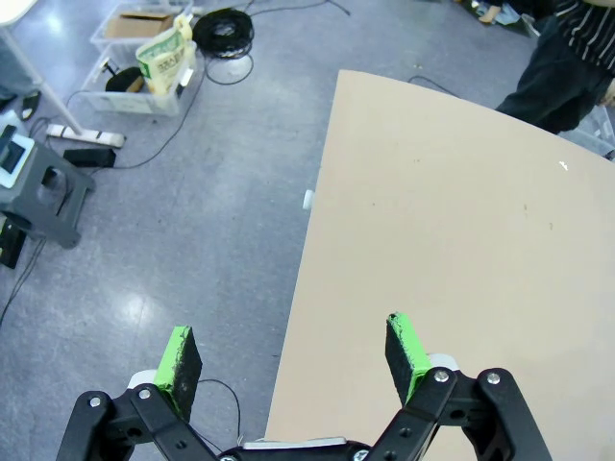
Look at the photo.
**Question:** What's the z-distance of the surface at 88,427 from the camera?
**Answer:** about 2.8 inches

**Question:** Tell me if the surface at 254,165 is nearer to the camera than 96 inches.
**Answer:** yes

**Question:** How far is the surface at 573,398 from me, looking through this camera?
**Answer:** about 14.7 inches

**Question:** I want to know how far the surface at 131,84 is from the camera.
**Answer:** about 59.4 inches

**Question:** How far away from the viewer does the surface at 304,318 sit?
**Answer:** about 16.0 inches

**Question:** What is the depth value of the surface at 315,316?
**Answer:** about 16.1 inches

